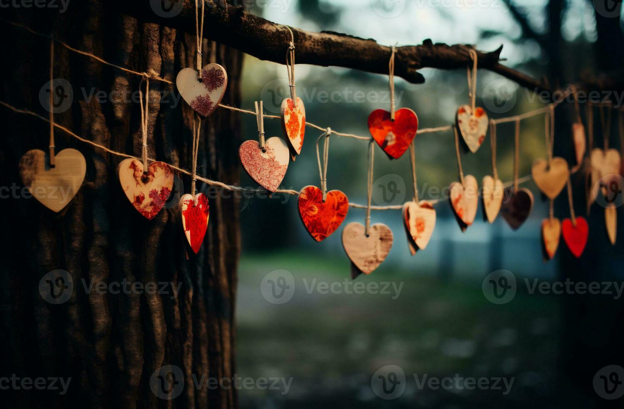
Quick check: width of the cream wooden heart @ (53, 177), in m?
0.051
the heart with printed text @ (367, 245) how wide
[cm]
5.3
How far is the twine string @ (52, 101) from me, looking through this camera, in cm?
38.7
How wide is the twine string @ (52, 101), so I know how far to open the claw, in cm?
0.3
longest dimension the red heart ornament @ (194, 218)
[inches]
2.0
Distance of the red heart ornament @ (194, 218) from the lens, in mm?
415
